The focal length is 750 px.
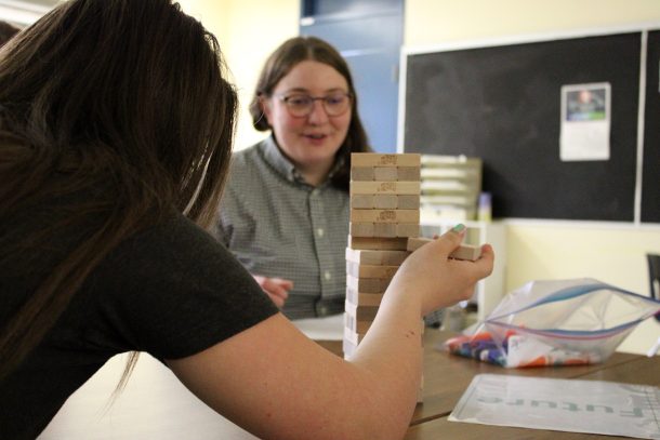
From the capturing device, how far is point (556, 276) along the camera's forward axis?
158 inches

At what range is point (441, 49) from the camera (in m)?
4.38

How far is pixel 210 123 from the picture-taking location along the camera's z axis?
84 centimetres

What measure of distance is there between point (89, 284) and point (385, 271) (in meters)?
0.54

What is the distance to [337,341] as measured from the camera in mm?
1576

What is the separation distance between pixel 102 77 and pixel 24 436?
359 mm

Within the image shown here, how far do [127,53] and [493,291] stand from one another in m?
3.47

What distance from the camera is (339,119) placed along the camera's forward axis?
83.6 inches

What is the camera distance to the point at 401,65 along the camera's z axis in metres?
4.57

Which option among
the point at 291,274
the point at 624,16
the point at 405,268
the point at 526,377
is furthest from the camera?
the point at 624,16

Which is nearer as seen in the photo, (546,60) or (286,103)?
(286,103)

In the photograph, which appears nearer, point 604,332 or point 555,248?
point 604,332

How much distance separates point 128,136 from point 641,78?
352 centimetres

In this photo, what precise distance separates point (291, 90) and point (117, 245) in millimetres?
1506

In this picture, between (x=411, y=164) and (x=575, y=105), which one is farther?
(x=575, y=105)

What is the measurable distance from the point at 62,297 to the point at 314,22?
4672 millimetres

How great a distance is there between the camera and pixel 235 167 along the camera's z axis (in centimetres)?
213

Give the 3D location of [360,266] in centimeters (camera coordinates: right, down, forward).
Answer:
(5, 7, 110)

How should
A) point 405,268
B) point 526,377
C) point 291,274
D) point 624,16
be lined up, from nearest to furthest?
point 405,268 < point 526,377 < point 291,274 < point 624,16

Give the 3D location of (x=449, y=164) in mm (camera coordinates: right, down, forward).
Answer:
(658, -304, 4141)

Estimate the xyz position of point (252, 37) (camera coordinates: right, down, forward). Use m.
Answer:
(-0.55, -1.30, 5.37)

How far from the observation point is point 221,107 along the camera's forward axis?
86 centimetres

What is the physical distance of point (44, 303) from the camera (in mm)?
637
